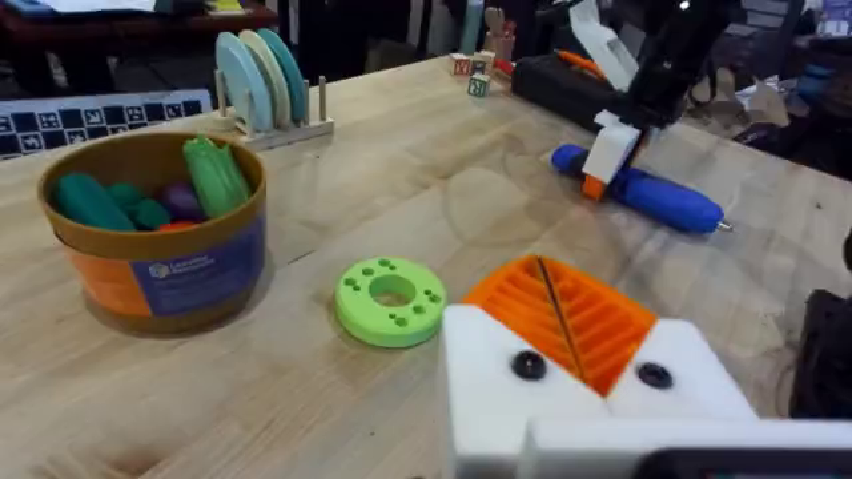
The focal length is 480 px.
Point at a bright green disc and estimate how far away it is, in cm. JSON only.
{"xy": [389, 292], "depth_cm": 41.0}
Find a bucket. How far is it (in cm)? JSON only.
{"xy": [169, 280], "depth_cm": 30.7}
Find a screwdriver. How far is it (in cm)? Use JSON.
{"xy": [663, 200], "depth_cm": 54.1}
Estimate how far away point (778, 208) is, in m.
0.64
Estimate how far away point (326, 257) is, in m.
0.44
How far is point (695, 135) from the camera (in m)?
0.83
